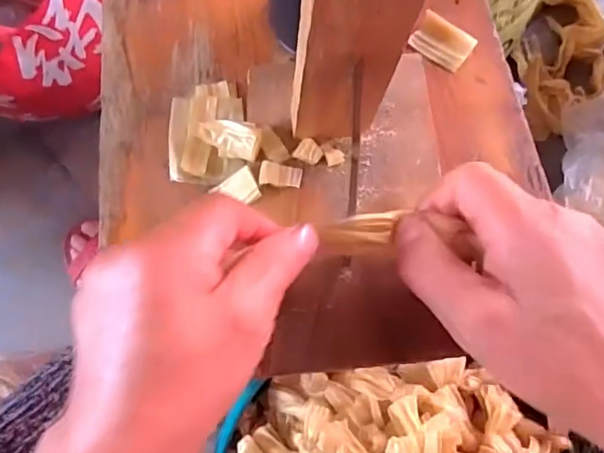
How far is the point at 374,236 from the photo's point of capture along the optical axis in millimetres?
247

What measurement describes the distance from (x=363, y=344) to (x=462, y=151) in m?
0.122

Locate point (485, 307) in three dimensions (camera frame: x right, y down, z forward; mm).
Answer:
(66, 29, 200)

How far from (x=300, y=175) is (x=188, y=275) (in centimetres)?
11.4

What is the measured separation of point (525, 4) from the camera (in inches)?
27.80

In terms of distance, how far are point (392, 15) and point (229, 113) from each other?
13.6 cm

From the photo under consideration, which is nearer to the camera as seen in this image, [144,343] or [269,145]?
[144,343]

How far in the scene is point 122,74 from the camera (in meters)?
0.323

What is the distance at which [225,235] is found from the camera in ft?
0.692

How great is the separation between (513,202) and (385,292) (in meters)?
0.078

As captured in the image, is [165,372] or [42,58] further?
[42,58]

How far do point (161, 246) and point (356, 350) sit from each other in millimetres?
112

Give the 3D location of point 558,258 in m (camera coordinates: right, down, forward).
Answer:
(0.091, 0.011, 0.198)

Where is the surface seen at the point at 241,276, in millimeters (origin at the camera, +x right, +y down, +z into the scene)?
(-23, 19, 207)

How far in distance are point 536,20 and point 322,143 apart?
2.383 feet

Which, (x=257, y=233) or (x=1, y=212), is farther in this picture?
(x=1, y=212)

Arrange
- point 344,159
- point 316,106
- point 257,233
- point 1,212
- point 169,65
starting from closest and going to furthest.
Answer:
point 257,233, point 316,106, point 344,159, point 169,65, point 1,212

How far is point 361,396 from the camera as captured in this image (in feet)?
1.297

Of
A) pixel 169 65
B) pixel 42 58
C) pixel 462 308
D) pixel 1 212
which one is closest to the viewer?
pixel 462 308

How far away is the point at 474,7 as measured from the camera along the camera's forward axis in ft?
1.099

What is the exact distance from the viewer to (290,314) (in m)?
0.264

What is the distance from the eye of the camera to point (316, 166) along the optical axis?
11.39 inches

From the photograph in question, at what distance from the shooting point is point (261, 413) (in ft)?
1.441
